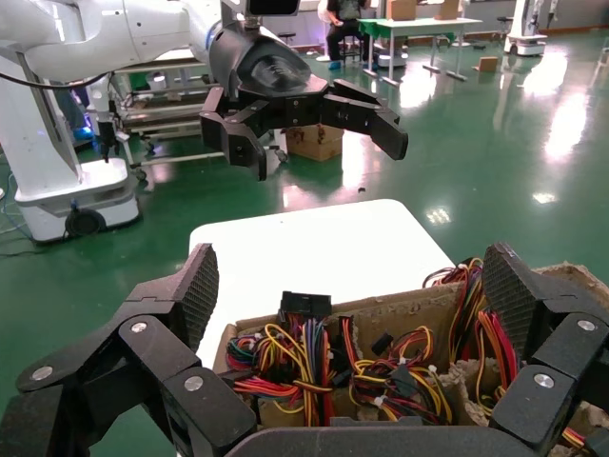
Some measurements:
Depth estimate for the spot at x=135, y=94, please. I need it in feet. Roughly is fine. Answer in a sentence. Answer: Seen from the camera, the spot at x=135, y=94 lies at a depth of 10 ft.
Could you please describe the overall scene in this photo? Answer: The photo shows an indoor workspace with a shiny green floor, seen from a camera beside a black gripper. In front of the gripper, an open cardboard box holds bundles of colourful wires beside a white surface, and another robotic arm reaches in from above. In the background there are white robotic machines, a table with boxes on it and a seated person.
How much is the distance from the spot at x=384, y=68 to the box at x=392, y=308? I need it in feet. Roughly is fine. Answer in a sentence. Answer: Between the spot at x=384, y=68 and the box at x=392, y=308, the distance is 17 ft.
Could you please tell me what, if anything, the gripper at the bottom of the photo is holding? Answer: The gripper's jaws are open and it does not appear to be holding anything.
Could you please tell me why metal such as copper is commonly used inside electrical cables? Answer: Copper is commonly used because it conducts electricity very well and bends easily without breaking.
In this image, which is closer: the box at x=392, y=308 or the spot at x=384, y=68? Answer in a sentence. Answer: For the box at x=392, y=308 versus the spot at x=384, y=68, closer to the camera is the box at x=392, y=308.
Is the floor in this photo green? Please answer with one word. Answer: Yes
